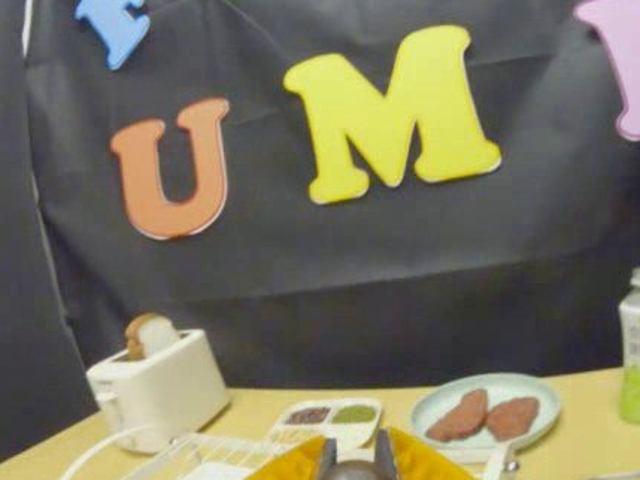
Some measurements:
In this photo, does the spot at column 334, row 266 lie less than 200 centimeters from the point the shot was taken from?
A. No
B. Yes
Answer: B
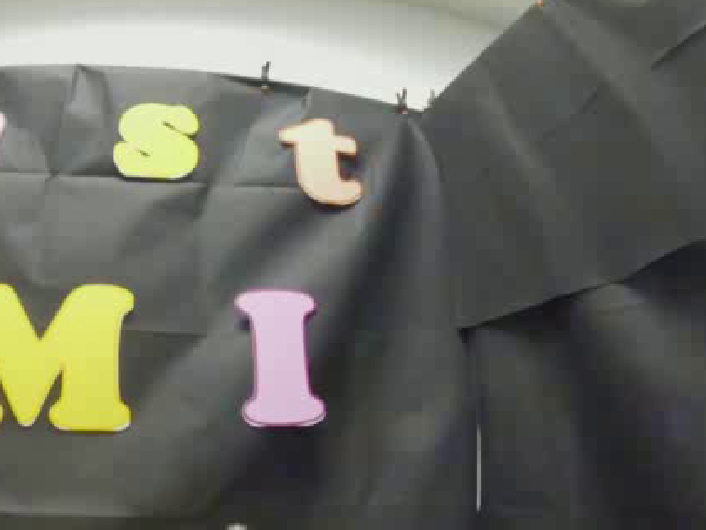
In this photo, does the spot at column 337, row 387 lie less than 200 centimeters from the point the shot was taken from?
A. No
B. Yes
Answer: B
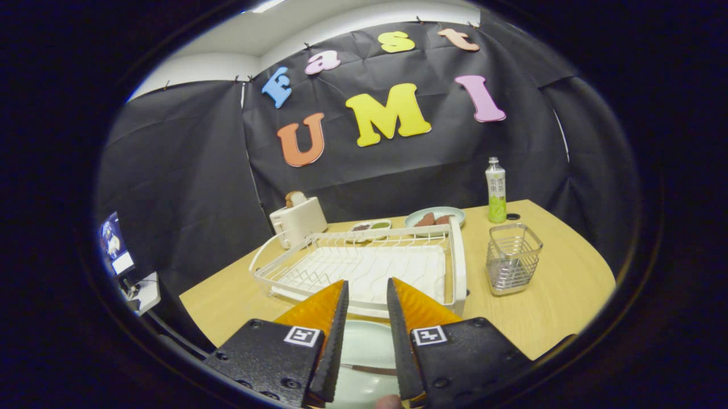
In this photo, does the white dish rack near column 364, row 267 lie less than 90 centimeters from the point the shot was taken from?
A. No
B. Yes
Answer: B
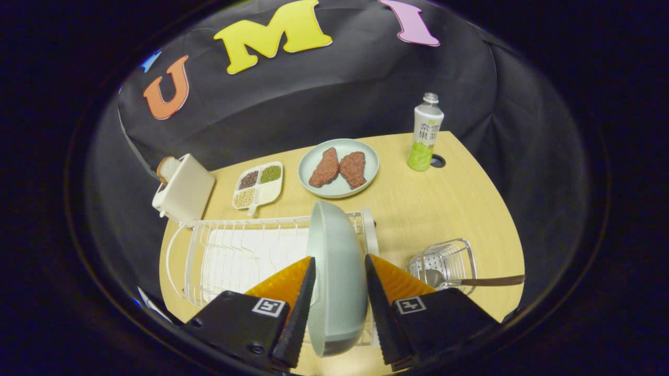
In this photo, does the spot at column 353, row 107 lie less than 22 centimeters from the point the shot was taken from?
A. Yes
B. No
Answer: B
